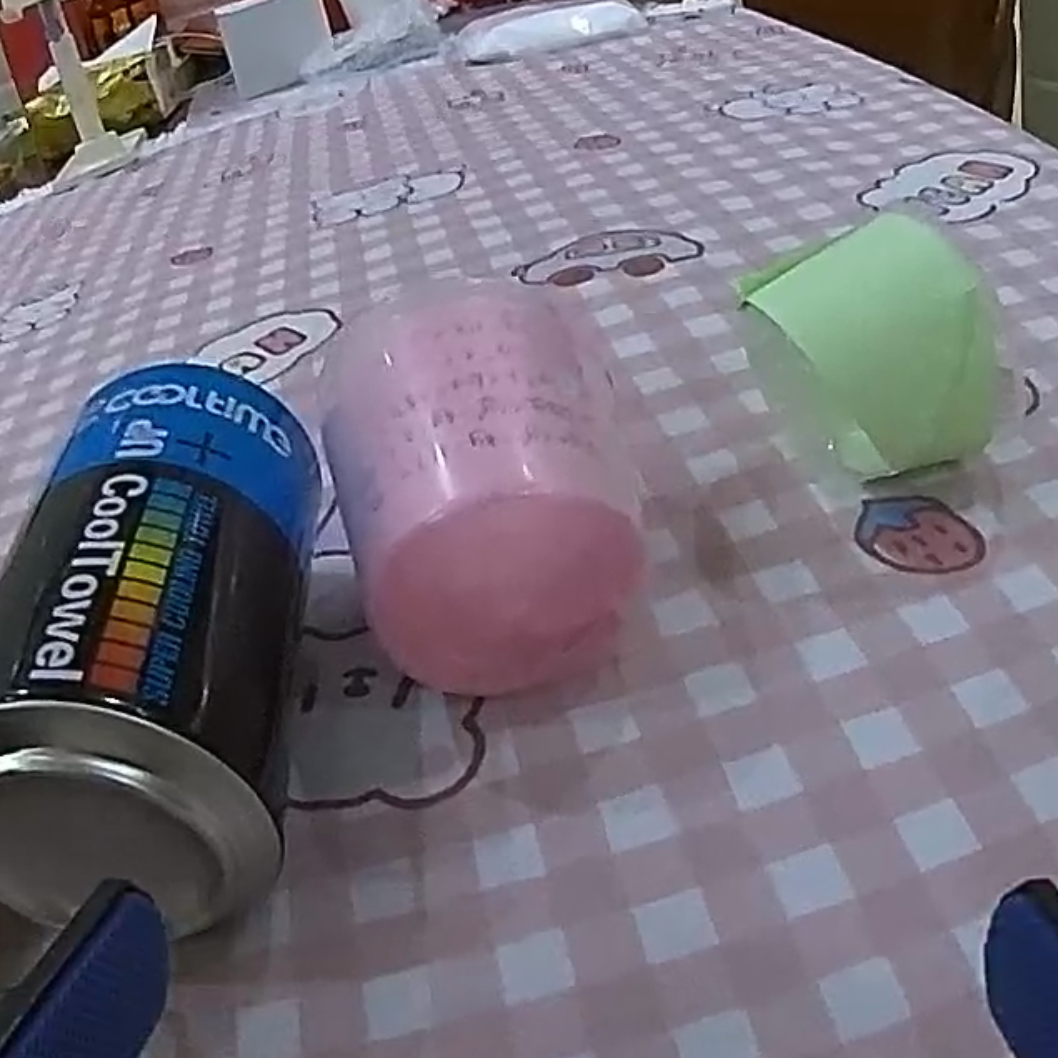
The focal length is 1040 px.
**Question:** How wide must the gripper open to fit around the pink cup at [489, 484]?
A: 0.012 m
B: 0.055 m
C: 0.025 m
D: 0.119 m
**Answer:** B

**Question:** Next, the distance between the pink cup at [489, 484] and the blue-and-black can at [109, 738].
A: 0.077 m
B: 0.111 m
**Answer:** A

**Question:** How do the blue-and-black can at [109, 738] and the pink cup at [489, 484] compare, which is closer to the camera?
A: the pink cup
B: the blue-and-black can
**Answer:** B

